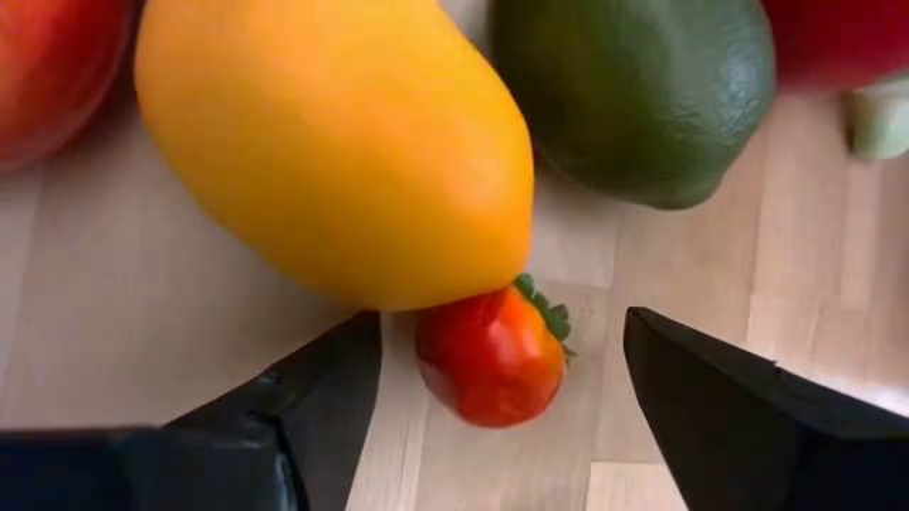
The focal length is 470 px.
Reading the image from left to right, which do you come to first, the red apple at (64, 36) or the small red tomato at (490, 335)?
The red apple
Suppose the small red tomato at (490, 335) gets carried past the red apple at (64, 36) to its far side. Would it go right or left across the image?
Left
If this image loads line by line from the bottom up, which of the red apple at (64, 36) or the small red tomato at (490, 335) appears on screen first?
The small red tomato
